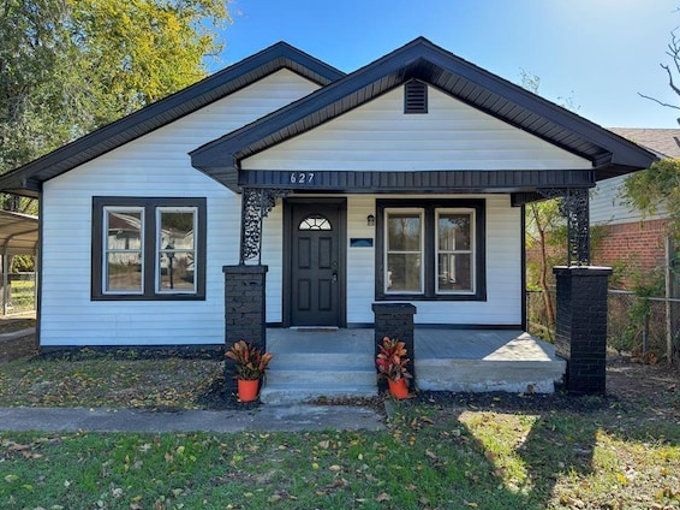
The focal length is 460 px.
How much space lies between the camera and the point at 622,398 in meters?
5.81

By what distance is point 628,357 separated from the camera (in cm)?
826

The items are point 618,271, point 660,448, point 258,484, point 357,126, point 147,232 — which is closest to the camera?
point 258,484

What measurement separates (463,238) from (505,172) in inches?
99.2

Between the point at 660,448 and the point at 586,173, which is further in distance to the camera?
the point at 586,173

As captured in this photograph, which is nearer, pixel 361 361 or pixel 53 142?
pixel 361 361

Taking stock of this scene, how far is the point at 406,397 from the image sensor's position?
5706 millimetres

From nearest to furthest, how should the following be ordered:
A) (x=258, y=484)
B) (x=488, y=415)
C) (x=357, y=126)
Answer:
1. (x=258, y=484)
2. (x=488, y=415)
3. (x=357, y=126)

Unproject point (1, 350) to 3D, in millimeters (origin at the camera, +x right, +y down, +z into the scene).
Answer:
(-6528, 1841, 8656)

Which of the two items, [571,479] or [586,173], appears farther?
[586,173]

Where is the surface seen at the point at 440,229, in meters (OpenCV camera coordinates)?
(1.84, -0.48, 8.44)

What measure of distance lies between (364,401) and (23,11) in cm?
1375

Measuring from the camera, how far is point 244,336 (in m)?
5.83

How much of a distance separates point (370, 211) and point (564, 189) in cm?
327

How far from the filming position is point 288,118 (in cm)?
571

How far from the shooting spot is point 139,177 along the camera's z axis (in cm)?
803

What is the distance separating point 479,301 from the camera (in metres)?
8.37

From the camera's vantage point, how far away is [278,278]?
8200 millimetres

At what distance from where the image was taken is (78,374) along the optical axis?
6.72 meters

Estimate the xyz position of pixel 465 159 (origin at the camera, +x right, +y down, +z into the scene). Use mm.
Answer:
(1676, -1280, 6125)

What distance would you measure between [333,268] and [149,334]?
11.5 feet

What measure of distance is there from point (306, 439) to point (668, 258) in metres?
6.78

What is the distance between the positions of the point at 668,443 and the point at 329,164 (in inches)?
186
